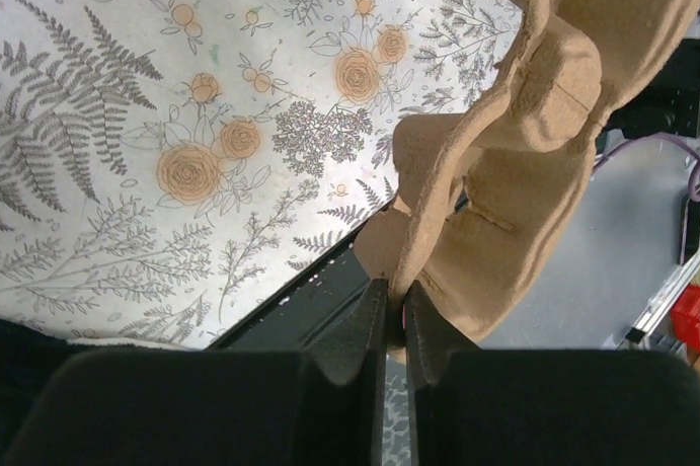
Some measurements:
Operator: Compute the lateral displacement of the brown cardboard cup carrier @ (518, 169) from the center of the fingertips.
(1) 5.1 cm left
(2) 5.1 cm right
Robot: 2
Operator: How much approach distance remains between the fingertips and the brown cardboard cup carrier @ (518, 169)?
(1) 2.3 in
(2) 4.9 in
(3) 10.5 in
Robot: 1
